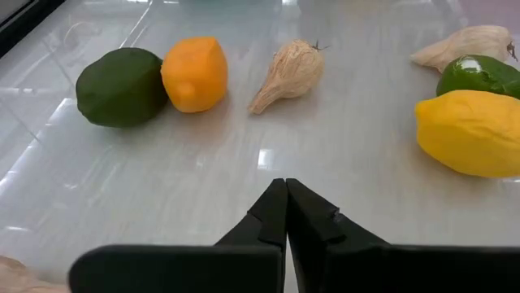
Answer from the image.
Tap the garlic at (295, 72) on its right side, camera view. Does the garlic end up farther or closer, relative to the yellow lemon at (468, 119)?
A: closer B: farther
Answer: B: farther
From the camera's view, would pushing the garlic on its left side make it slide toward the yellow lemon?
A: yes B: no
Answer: A: yes
